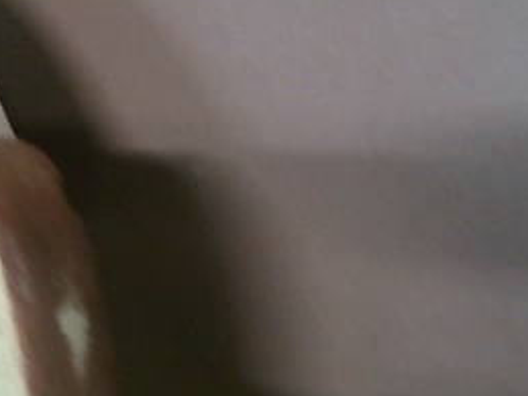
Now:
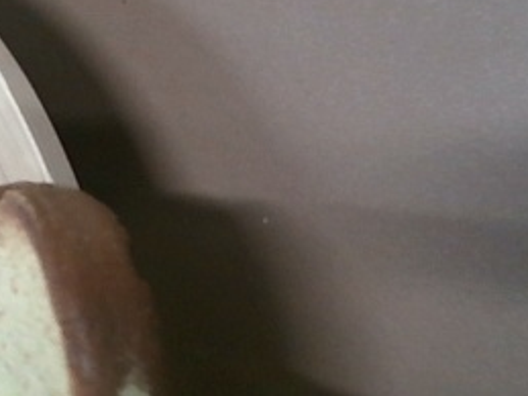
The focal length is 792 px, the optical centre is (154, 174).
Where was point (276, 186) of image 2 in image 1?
[206, 138]
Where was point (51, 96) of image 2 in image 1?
[2, 67]
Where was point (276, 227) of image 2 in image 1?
[208, 177]
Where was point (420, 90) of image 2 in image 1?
[331, 38]
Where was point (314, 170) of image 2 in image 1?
[240, 120]
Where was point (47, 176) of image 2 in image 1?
out of view
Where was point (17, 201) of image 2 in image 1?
out of view
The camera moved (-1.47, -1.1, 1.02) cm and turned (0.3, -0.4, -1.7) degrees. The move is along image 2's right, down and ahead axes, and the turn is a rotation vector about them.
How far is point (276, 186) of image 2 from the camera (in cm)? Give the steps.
Match in image 1: (206, 138)
Lens distortion: small
Corrected for the turn = (206, 138) rotated by (-0.3, 0.4, 1.7) degrees = (213, 144)
Parallax in x = 213 - 276 = -63 px
Pixels from centre = 213 - 154 = 59 px
Depth = (focal length * move right - pixels from centre * move ahead) / parallax = (792 * (-1.47) - 59 * 1.02) / (-63) = (-1164.24 - 60.18) / (-63) = -1224.42 / (-63) = 19.4 cm
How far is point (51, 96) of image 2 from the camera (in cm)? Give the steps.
Match in image 1: (2, 67)
Lens distortion: small
Corrected for the turn = (2, 67) rotated by (-0.3, 0.4, 1.7) degrees = (11, 67)
Parallax in x = 11 - 51 = -40 px
Pixels from centre = 11 - 154 = -143 px
Depth = (focal length * move right - pixels from centre * move ahead) / parallax = (792 * (-1.47) - (-143) * 1.02) / (-40) = (-1164.24 - (-145.86)) / (-40) = -1018.38 / (-40) = 25.5 cm
